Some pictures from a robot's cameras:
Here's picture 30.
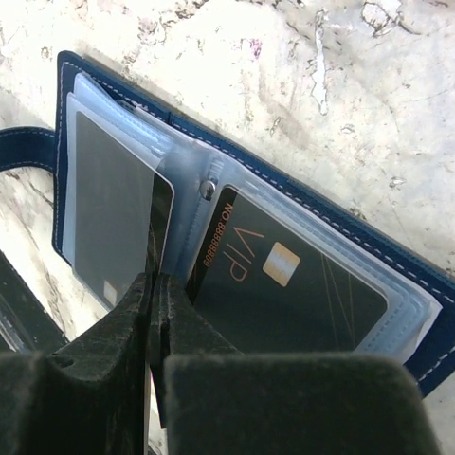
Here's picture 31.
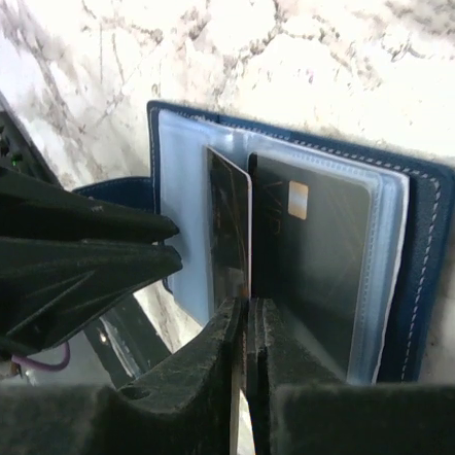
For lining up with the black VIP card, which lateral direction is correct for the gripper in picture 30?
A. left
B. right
A. left
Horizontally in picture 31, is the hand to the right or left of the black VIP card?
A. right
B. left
B. left
